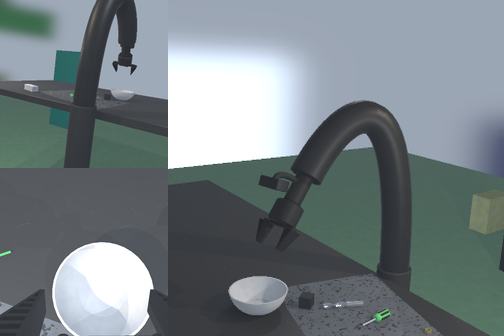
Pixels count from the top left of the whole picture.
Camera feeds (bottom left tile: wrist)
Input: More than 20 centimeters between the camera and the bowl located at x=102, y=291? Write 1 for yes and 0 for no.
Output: 1
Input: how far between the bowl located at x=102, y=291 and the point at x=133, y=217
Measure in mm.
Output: Around 139 millimeters.
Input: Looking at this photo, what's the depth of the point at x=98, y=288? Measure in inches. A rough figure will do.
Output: 10 inches, roughly.
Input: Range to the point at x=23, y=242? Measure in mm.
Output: Roughly 300 millimeters from the viewpoint.
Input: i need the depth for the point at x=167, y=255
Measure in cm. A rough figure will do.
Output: Maybe 27 centimeters.
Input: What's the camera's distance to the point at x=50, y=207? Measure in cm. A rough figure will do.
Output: The camera is 32 centimeters from the point at x=50, y=207.
